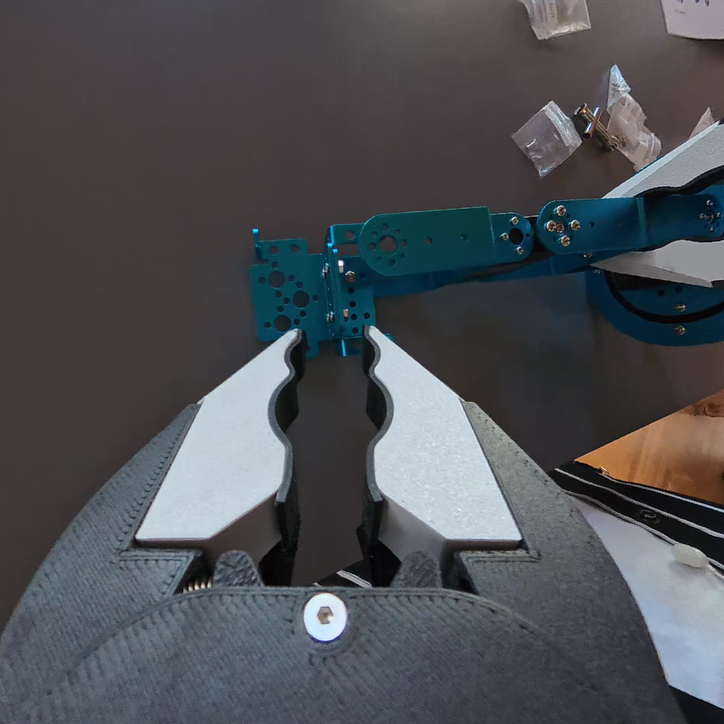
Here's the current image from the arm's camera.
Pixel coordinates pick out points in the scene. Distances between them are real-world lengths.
**Question:** For the log: distance between the spot at (113, 240) and the spot at (524, 421)? No need to be exact.
**Answer:** 26 cm

**Question:** Find the depth of the spot at (524, 421). No need to be exact.
**Answer:** 26 cm

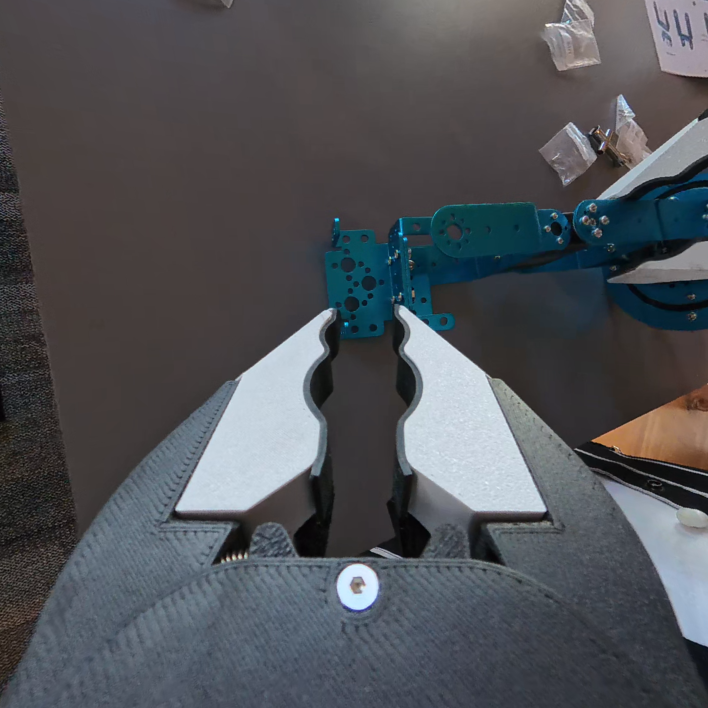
**Question:** For the log: distance between the spot at (5, 183) and the spot at (73, 444)? No need to be exact.
**Answer:** 127 cm

**Question:** Find the depth of the spot at (367, 265). No need to be exact.
**Answer:** 19 cm

